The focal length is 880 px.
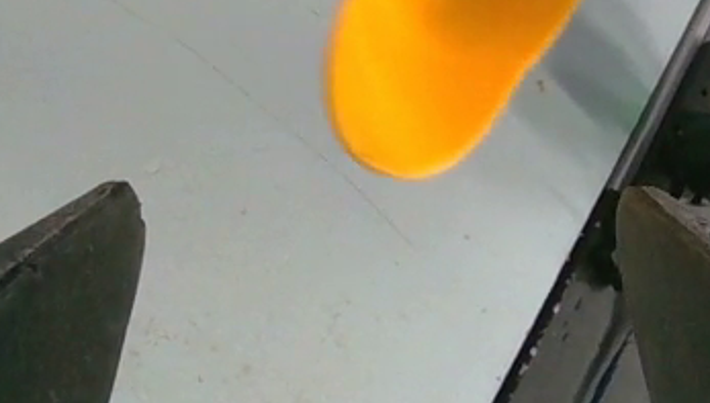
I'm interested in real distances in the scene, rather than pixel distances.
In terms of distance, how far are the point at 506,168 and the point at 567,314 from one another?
0.333 feet

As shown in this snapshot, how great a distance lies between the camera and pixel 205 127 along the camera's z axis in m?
0.472

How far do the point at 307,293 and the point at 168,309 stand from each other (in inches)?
3.07

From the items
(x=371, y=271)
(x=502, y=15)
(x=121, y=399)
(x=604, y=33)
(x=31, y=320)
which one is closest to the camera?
(x=31, y=320)

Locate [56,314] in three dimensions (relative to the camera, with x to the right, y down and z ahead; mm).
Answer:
(-38, 14, 115)

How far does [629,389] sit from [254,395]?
0.860 feet

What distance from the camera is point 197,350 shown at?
1.506ft

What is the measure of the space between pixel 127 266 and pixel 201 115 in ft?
1.097

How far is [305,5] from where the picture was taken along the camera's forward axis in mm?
509

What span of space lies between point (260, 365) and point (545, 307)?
198 mm

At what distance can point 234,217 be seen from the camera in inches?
18.70

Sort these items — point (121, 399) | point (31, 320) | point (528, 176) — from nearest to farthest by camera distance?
point (31, 320) < point (121, 399) < point (528, 176)

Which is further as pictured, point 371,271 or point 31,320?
point 371,271

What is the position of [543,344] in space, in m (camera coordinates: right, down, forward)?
(0.119, 0.089, 0.565)

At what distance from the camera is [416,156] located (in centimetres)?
17.1

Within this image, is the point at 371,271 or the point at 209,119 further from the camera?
the point at 371,271

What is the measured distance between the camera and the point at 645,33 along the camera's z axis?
2.122 ft

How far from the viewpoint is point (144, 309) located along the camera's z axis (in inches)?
17.64

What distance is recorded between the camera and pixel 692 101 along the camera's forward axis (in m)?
0.643

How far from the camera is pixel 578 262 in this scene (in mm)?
586

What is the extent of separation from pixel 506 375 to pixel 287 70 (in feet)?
0.753

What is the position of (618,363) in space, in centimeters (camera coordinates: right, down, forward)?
(17.2, 10.4, 58.2)
